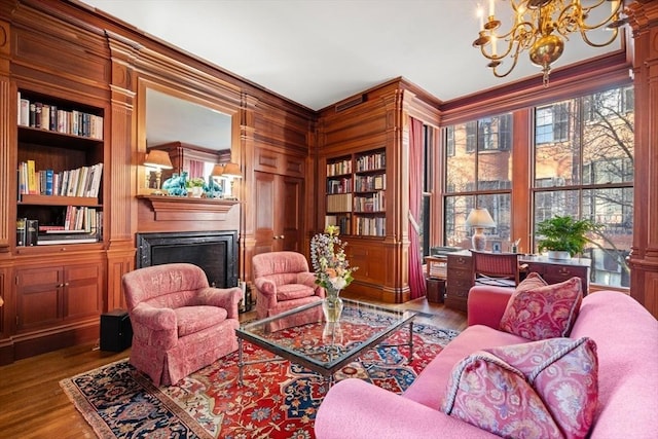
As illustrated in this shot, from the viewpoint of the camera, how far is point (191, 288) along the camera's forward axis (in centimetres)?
290

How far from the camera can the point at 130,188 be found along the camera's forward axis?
3.26m

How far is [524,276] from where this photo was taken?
384 cm

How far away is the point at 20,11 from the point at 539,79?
18.5ft

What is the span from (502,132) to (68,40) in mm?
5523

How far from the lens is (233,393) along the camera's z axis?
2121 millimetres

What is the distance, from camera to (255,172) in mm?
4621

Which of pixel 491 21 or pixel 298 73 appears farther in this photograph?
pixel 298 73

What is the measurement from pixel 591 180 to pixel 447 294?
241 cm

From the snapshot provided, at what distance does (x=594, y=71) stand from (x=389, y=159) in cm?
262

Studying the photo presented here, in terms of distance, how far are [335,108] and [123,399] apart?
181 inches

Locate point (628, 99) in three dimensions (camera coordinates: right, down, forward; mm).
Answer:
(3758, -1508, 3826)

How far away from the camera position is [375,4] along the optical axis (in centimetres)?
274

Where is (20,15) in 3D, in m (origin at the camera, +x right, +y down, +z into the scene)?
(-2.65, -1.75, 2.62)

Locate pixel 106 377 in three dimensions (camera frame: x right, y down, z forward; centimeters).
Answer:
(-168, 119, 230)

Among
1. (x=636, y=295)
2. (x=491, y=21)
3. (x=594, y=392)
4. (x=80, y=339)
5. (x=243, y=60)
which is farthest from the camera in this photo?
(x=243, y=60)

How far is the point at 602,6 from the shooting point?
275cm

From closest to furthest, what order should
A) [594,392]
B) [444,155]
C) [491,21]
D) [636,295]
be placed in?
[594,392], [491,21], [636,295], [444,155]

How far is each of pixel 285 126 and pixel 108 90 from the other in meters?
2.47

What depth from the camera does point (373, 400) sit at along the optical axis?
1.02m

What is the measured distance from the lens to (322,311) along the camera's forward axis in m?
2.73

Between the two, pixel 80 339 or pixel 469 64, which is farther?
pixel 469 64

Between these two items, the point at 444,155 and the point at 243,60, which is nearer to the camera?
the point at 243,60
